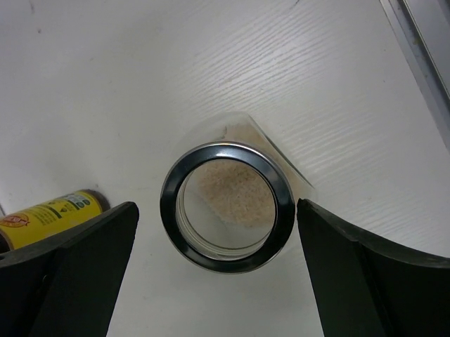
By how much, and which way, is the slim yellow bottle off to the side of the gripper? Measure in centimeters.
13.0 centimetres left.
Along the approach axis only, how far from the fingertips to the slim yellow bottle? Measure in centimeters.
0.8 centimetres.
